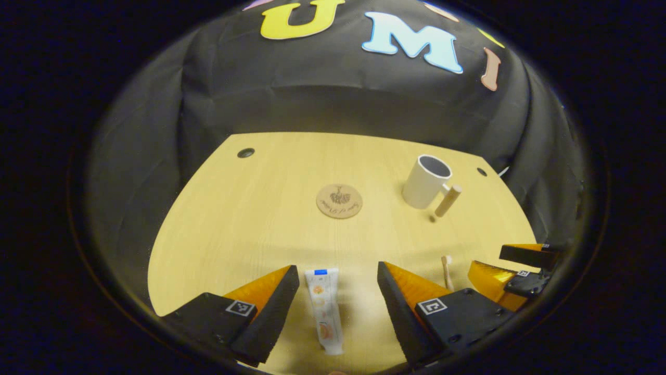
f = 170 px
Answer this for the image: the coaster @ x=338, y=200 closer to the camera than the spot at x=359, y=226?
No

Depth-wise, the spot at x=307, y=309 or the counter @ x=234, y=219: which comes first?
the spot at x=307, y=309

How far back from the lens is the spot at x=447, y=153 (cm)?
Estimated at 59.0 cm.

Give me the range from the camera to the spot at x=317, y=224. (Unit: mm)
Depth: 307 mm.

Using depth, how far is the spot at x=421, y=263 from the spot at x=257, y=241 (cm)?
Roughly 30.1 cm.

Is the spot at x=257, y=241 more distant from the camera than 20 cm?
Yes

